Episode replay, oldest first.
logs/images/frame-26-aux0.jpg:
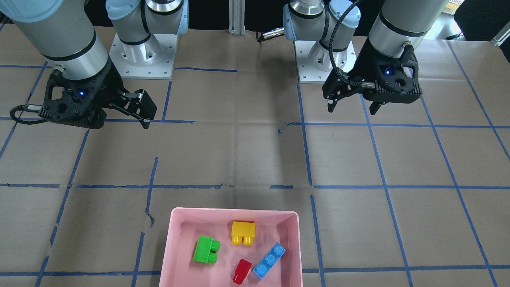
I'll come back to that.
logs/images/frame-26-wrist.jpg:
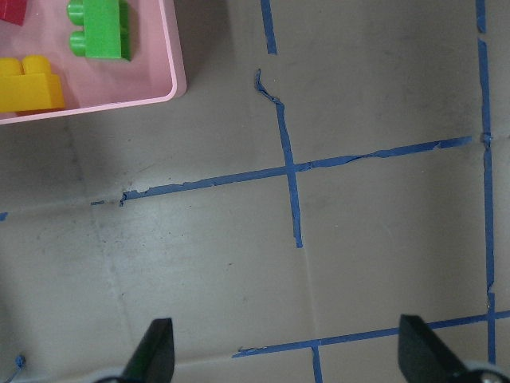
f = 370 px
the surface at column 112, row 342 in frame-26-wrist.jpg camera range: 504 mm
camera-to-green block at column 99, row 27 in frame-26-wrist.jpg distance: 388 mm
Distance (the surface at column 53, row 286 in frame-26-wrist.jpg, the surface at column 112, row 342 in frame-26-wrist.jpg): 108 mm
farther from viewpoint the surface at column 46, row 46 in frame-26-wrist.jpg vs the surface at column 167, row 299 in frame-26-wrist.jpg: The surface at column 167, row 299 in frame-26-wrist.jpg
